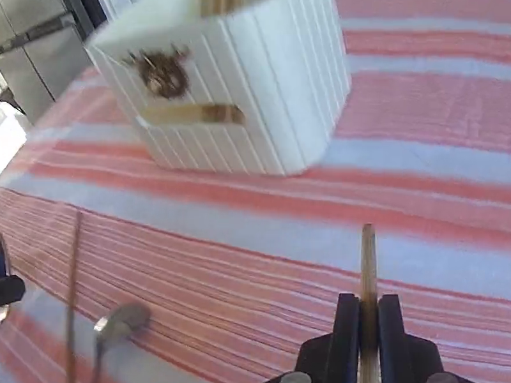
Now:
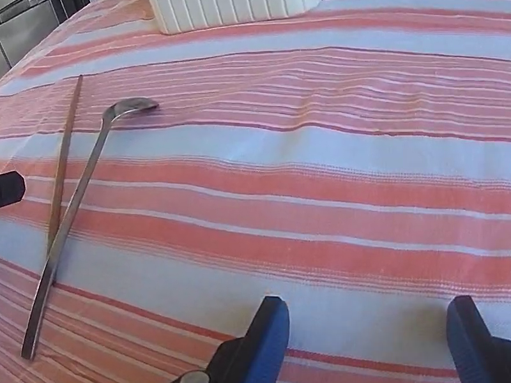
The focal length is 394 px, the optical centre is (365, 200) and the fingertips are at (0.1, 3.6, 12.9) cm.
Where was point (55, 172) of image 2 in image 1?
[66, 365]
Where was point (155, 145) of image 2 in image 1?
[148, 377]
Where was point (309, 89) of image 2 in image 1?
[296, 341]
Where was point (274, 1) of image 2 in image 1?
[267, 158]
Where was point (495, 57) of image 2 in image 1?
out of view
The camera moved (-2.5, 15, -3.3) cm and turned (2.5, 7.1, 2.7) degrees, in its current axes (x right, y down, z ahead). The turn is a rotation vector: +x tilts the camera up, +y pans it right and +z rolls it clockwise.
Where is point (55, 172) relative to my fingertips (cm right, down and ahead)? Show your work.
In image 1: (66, 365)
Lens distortion: too large to triangulate
Depth by eye ≈ 19.5 cm
Right of the camera ≈ -20.0 cm
Down from the camera ≈ -1.8 cm
Offset = (right, down, depth) - fingertips = (-20.0, -1.8, 19.5) - (0.1, 3.6, 12.9) = (-20.1, -5.4, 6.6) cm
Would closing now pinch that exact spot? no
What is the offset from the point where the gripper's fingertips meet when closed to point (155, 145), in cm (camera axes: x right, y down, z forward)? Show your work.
In image 1: (148, 377)
Lens distortion: too large to triangulate
Depth by eye ≈ 19.8 cm
Right of the camera ≈ -11.9 cm
Down from the camera ≈ -3.1 cm
Offset = (right, down, depth) - fingertips = (-11.9, -3.1, 19.8) - (0.1, 3.6, 12.9) = (-12.0, -6.7, 6.9) cm
Would closing now pinch that exact spot? no
